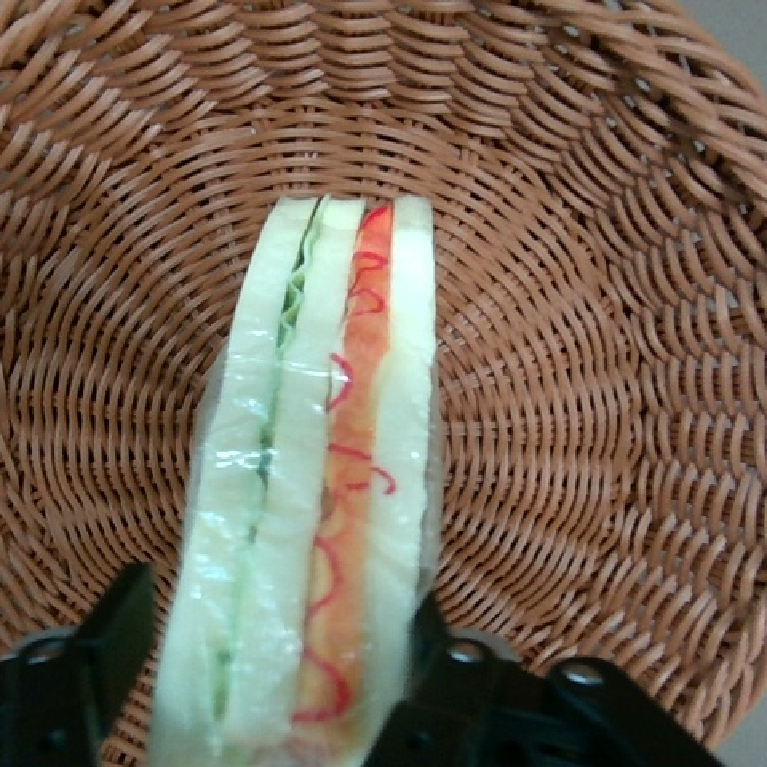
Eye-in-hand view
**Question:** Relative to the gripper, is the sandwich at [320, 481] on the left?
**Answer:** nope

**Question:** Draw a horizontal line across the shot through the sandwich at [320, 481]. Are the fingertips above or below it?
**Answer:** below

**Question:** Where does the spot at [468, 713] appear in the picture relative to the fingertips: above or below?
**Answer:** below

